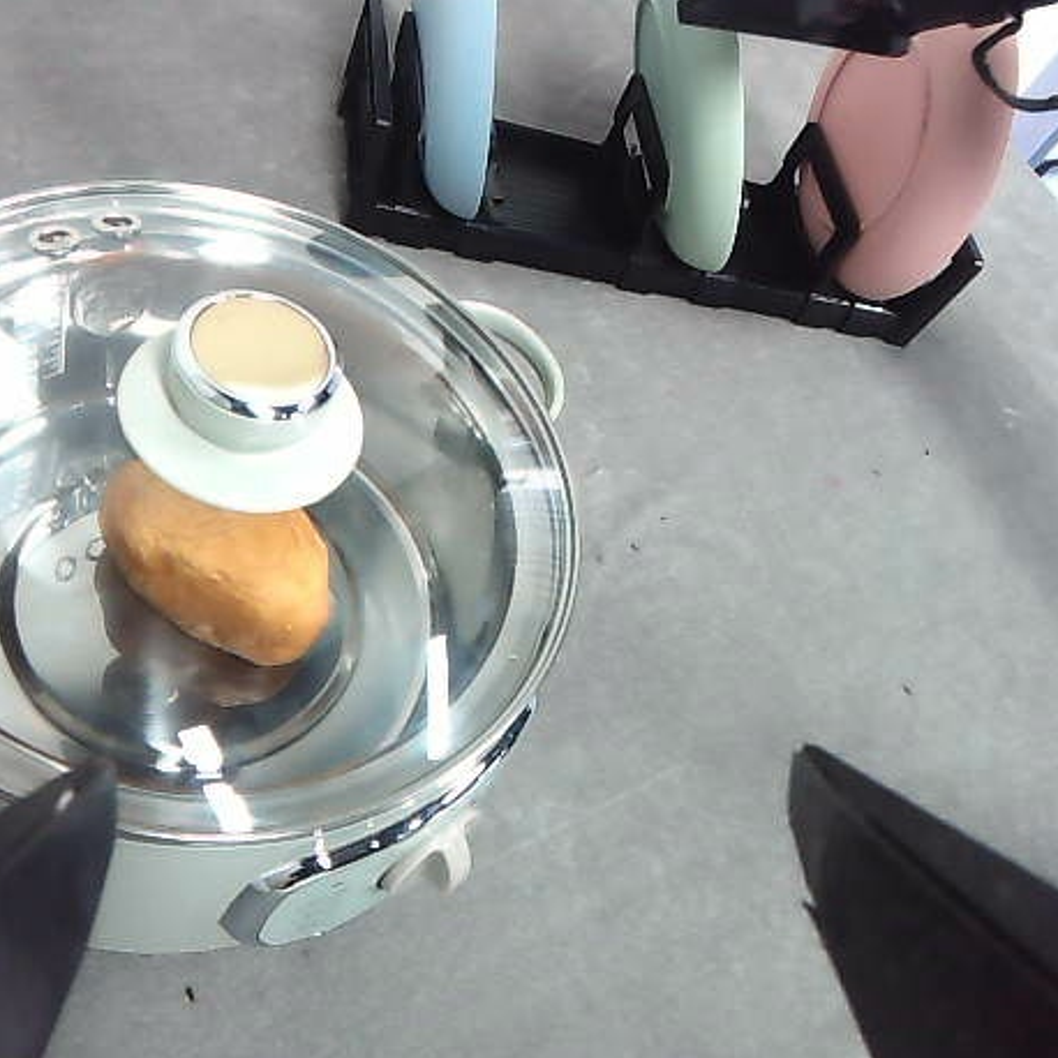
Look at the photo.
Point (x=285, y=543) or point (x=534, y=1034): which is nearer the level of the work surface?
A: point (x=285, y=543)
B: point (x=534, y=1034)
B
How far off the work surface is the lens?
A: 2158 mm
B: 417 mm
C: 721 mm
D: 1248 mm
B
